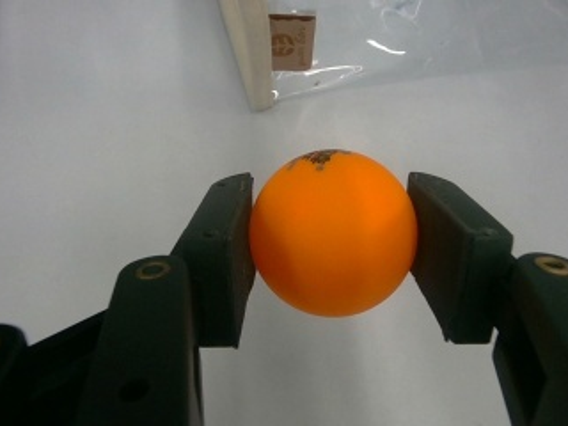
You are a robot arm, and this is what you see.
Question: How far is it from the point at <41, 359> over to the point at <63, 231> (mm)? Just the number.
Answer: 153

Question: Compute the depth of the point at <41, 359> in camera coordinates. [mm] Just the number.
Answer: 64

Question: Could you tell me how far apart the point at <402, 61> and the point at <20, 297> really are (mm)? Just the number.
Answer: 224

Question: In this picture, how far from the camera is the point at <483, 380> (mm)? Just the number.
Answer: 164

